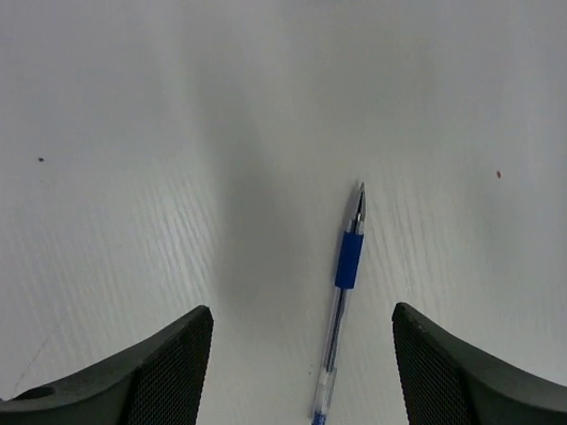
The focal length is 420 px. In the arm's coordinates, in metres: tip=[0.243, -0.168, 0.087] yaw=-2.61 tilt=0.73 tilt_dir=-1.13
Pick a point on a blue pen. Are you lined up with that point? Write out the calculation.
Blue pen: pixel (353, 238)
Spot straight below the gripper: (289, 272)
Error right in the picture ≈ 0.033 m
Error up in the picture ≈ 0.018 m
Picture right, in the arm's axes = (cos(yaw), sin(yaw)) = (cos(-2.61), sin(-2.61)) = (-0.862, -0.507)
Picture up, in the arm's axes = (-sin(yaw), cos(yaw)) = (0.507, -0.862)
Move = error right × picture right + error up × picture up = 0.033 × (-0.862, -0.507) + 0.018 × (0.507, -0.862) = (-0.019, -0.032) m
Target = tip + move = (0.243, -0.168) + (-0.019, -0.032) = (0.224, -0.200) m
Length of the move = √((-0.019)² + (-0.032)²) = 0.037 m
Lined up (within 0.02 m)? 0.037 ≥ 0.02, so no
